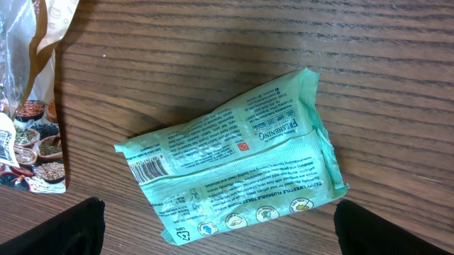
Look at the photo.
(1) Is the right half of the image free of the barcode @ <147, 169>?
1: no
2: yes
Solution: 2
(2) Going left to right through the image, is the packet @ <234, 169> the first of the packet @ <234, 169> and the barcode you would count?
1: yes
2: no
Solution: 2
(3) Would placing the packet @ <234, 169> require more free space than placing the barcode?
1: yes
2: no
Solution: 1
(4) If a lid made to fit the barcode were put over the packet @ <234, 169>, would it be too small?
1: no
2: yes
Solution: 2
